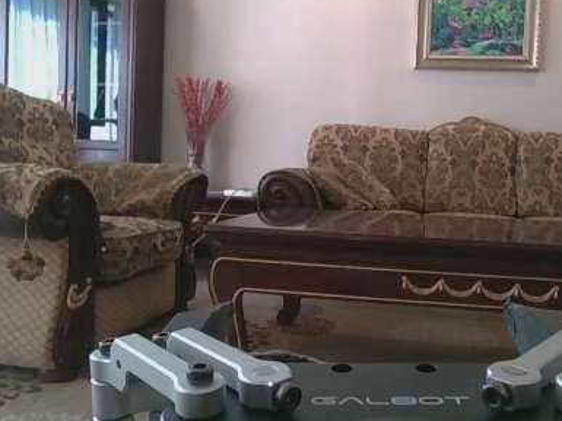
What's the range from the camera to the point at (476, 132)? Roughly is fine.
338 centimetres
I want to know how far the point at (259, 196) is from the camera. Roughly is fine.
305 centimetres
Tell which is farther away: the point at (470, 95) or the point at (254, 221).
the point at (470, 95)
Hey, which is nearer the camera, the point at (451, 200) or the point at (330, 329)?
the point at (330, 329)
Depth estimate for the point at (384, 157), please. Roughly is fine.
347 centimetres
